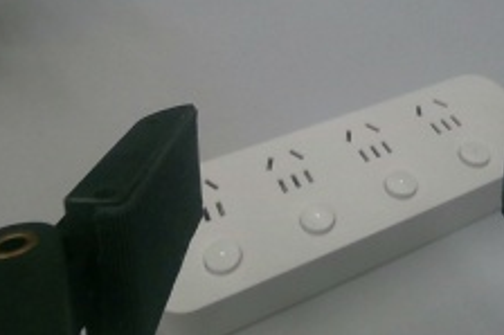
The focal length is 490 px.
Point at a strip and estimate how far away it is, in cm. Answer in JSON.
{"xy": [354, 174], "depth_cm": 22.4}
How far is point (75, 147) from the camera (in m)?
0.275
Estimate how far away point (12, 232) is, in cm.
6.5
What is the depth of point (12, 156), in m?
0.269
